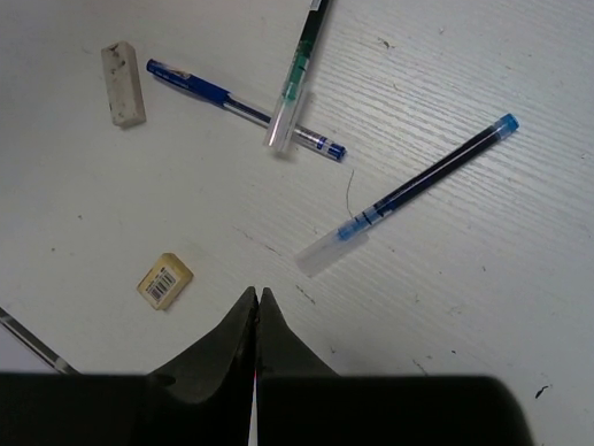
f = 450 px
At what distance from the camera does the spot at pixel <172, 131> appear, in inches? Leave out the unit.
11.9
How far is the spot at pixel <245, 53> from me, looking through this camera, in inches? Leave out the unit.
11.4
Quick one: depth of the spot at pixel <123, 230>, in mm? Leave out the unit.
312
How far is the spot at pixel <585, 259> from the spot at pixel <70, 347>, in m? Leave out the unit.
0.336
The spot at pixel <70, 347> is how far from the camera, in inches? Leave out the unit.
12.7
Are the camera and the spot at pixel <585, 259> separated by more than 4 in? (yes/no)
Yes
